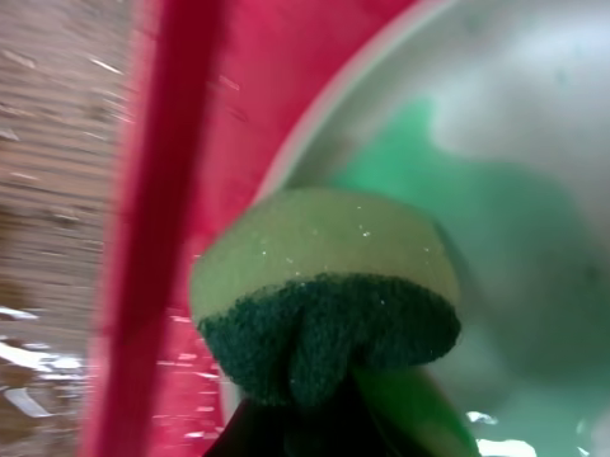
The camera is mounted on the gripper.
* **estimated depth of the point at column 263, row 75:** 9.9 cm
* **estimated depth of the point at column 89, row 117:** 10.5 cm
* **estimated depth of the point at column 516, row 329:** 10.7 cm
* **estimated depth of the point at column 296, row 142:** 9.9 cm
